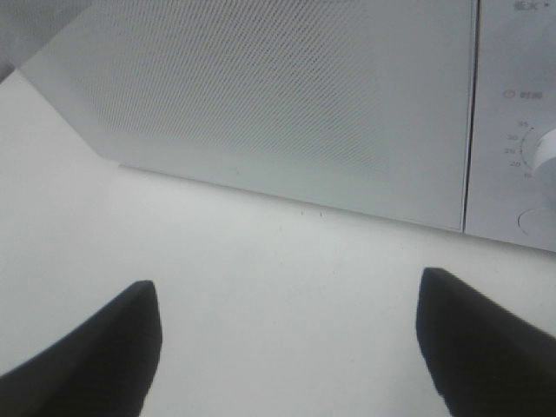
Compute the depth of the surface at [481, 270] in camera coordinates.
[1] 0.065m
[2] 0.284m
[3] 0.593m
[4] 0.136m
[2] 0.284m
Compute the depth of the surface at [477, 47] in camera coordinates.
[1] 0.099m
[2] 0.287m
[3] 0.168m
[3] 0.168m
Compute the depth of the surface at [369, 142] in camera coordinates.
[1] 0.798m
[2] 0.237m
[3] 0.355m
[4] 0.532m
[2] 0.237m
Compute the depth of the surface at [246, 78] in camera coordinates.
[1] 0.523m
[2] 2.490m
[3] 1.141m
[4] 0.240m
[4] 0.240m
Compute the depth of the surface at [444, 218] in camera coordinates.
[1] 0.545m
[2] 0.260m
[2] 0.260m
